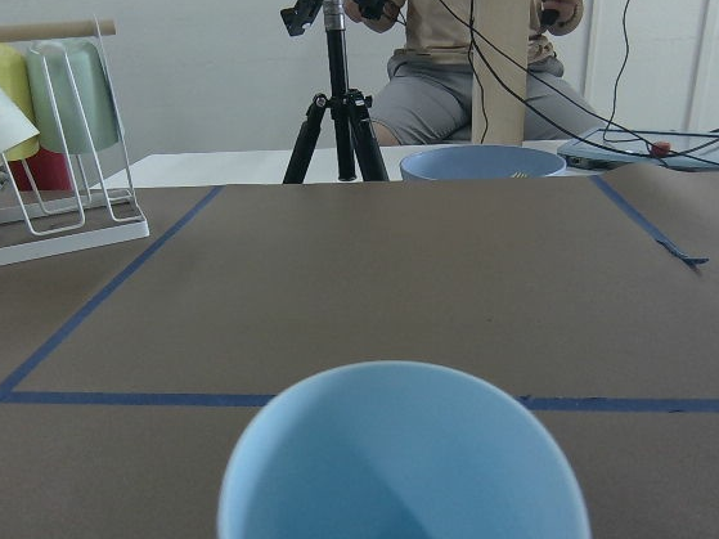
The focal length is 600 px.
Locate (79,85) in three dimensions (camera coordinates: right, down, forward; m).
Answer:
(-0.234, -0.153, 0.499)

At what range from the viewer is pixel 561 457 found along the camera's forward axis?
146 mm

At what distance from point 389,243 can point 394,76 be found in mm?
1252

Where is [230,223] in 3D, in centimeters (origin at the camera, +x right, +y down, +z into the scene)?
(-11.7, -4.2, 54.4)

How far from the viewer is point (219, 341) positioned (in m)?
0.346

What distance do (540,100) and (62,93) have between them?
118.8cm

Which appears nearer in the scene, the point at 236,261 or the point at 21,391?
the point at 21,391

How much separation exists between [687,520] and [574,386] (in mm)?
86

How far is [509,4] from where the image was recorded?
1.113 metres

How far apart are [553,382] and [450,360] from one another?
52mm

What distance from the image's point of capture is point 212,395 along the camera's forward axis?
11.69 inches

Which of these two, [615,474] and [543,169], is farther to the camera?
[543,169]

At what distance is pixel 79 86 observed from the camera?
499 mm

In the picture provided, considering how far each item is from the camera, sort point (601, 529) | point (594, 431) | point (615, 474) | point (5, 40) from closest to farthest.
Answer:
point (601, 529) → point (615, 474) → point (594, 431) → point (5, 40)

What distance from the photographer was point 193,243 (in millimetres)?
502

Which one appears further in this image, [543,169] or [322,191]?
[543,169]

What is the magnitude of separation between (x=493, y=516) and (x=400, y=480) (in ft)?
0.097

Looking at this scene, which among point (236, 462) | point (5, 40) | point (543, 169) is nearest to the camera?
point (236, 462)

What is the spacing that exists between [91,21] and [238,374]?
1.164ft

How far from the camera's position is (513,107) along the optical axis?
116.9 cm

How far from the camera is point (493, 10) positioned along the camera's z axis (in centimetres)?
112.0

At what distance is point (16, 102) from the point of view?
1.606 feet

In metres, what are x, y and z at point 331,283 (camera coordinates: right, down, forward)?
(-0.020, 0.010, 0.412)
